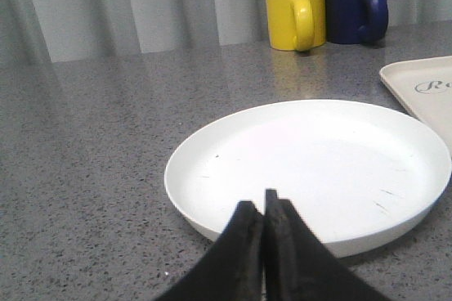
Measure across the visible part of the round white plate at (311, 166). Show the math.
True span ≈ 17.7 cm
Edge pixels: (171, 156), (443, 191)
Span in the image = √((443 - 171)² + (191 - 156)²) = 274 px
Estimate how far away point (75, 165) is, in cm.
33.4
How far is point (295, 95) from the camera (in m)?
0.430
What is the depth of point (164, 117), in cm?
41.1
